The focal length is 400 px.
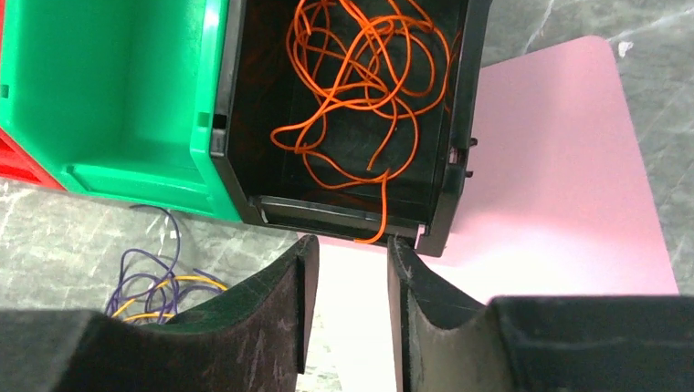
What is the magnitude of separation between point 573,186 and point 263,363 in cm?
22.7

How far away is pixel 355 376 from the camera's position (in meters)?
0.268

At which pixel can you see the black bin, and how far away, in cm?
[467, 116], 17.0 cm

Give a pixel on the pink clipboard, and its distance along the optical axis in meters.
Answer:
[540, 189], 0.239 meters

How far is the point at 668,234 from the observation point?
22.6 cm

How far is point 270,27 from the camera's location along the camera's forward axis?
215 mm

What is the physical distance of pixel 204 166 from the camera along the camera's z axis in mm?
203

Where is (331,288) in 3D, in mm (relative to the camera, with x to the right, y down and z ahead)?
(-10, 62, 268)

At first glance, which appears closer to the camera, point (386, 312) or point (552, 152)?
point (552, 152)

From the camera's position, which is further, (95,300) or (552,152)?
(95,300)

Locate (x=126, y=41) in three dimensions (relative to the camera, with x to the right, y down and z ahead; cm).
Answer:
(-15.2, -10.7, 27.9)

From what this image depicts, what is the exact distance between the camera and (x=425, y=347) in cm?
4.9

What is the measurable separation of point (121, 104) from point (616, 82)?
12.74 inches

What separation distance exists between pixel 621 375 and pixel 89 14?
0.310 m

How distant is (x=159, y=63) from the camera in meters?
0.280

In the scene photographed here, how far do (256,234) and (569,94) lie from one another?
0.221m

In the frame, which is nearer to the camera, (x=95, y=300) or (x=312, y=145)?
(x=312, y=145)

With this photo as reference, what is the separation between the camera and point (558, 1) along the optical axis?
9.07 inches

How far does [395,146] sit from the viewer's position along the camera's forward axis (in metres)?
0.252
